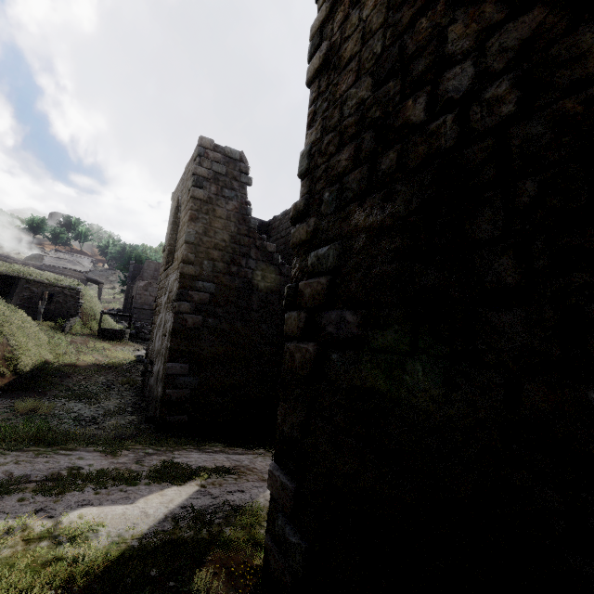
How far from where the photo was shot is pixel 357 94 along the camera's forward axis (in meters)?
3.68

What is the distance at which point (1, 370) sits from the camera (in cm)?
1079

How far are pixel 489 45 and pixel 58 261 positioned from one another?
170ft

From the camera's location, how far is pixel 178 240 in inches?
462

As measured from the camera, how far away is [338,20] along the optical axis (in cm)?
440

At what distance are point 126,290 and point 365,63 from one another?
48.5 metres

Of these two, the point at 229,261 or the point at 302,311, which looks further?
the point at 229,261

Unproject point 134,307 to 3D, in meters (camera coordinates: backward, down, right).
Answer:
(-38.19, 1.37, -20.94)

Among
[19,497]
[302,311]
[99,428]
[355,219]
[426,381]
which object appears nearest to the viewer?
[426,381]

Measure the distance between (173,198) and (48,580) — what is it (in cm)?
1523

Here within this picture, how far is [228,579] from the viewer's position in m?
4.14

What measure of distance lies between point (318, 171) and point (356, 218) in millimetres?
1345

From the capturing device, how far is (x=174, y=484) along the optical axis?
6102mm

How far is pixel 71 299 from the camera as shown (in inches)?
875

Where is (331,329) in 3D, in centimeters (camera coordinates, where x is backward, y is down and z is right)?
(-342, 37, 40)

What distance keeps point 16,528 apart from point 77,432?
180 inches

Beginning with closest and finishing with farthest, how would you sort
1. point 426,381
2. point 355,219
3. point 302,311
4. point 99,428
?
point 426,381 → point 355,219 → point 302,311 → point 99,428

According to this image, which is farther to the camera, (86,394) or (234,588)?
(86,394)

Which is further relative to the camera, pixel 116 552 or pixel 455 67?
pixel 116 552

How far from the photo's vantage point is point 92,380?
1402 centimetres

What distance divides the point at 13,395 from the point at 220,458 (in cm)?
823

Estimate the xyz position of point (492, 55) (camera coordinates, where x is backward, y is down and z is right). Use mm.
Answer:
(-2232, -1817, 1469)

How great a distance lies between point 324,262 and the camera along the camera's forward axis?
3.65 metres
